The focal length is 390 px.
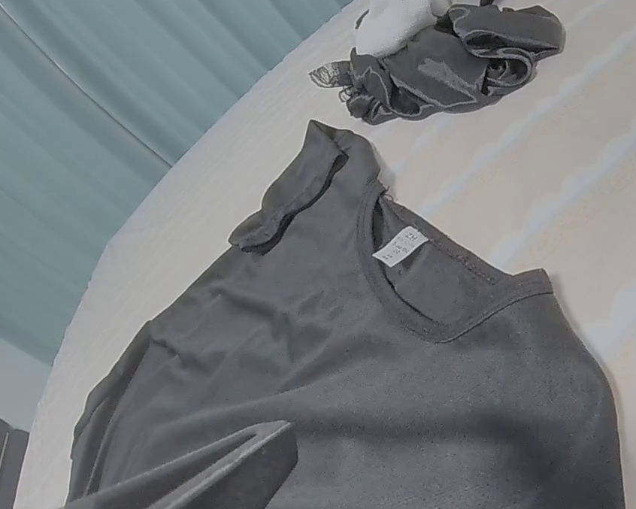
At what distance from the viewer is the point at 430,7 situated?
0.348 metres

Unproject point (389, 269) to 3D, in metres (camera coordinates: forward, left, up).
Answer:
(0.246, -0.045, -0.010)

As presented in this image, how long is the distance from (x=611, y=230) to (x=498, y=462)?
118 millimetres

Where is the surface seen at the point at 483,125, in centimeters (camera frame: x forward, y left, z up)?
(26.4, -12.0, 9.9)

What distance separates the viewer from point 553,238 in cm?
16.9

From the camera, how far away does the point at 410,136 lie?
332 mm

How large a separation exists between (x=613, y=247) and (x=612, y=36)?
0.661 feet

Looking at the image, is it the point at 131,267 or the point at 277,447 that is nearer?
the point at 277,447

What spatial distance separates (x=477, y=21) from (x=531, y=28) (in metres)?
0.045

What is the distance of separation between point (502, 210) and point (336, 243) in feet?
0.449

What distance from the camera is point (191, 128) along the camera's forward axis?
168.8 centimetres

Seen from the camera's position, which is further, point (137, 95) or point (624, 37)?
point (137, 95)

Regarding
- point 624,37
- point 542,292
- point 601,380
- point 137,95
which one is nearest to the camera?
point 601,380

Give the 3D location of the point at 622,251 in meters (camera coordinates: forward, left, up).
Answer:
(0.137, -0.133, 0.000)

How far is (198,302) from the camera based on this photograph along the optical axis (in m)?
0.441

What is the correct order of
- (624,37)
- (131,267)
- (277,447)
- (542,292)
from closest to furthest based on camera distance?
1. (277,447)
2. (542,292)
3. (624,37)
4. (131,267)

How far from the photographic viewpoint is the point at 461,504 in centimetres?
13.2

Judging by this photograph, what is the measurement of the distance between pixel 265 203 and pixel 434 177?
198 mm

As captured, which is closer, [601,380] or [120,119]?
[601,380]

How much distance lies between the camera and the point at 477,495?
5.08 inches

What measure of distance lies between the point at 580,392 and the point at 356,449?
11.3 cm

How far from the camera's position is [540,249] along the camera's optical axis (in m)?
0.172

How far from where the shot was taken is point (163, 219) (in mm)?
935
